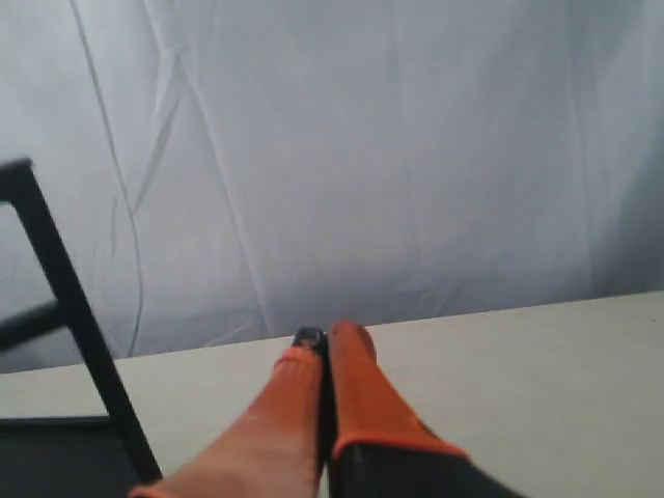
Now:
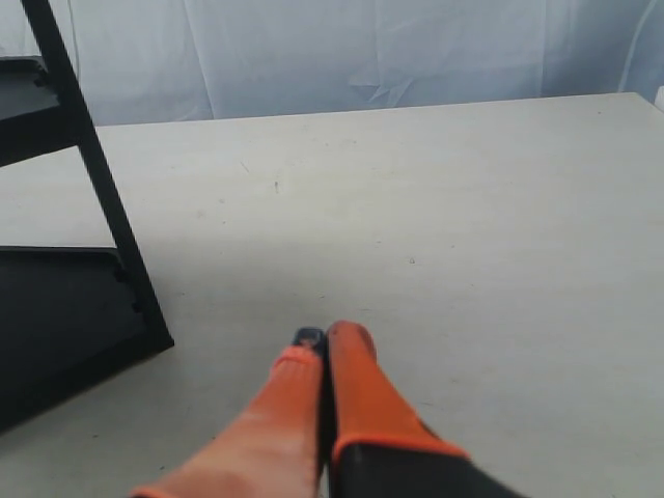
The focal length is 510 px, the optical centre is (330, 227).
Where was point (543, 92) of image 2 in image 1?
[591, 294]
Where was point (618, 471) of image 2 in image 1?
out of view
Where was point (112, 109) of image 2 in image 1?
[172, 325]
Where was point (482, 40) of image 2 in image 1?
[523, 250]
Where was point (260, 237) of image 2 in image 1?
out of view
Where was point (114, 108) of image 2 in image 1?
[174, 324]
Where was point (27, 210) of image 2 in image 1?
hidden
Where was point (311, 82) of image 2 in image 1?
[359, 292]
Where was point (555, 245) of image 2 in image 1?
out of view
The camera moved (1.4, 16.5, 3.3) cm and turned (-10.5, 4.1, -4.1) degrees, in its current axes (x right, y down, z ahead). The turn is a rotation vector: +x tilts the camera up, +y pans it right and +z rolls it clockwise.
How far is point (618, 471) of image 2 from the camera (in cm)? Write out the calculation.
Same point in image 1: out of view, so can't triangulate
Depth ≈ 25.8 cm
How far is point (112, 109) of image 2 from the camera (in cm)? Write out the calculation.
Same point in image 1: (172, 325)
Lens distortion: small
With the camera's turn undone = (172, 325) rotated by (10.5, -4.1, 4.1) degrees = (131, 219)
Shift in y = 219 - 109 = 110 px
Pixels from centre = 219 - 227 = -8 px
Depth = (focal length × move down - pixels from centre × move ahead) / shift = (510 × 16.5 - (-8) × 3.3) / 110 = (8415 - (-26.4)) / 110 = 8441.4 / 110 = 76.7 cm
